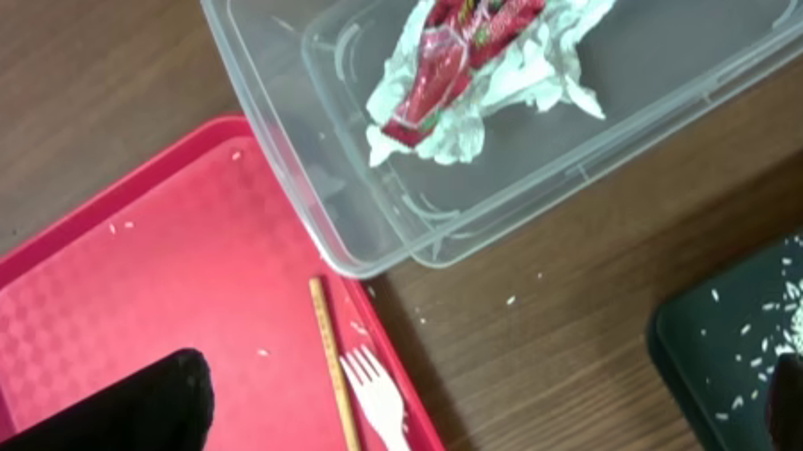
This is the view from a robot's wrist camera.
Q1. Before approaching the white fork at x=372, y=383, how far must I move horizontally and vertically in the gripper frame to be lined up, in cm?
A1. 7.2 cm left, 19.8 cm down

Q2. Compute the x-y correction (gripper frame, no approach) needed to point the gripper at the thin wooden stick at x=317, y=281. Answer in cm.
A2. 11.2 cm left, 15.1 cm down

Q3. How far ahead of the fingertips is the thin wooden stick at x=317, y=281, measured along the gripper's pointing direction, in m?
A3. 0.236 m

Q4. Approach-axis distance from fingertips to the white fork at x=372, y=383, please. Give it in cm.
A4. 19.6 cm

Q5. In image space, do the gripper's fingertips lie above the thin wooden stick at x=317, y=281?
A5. no

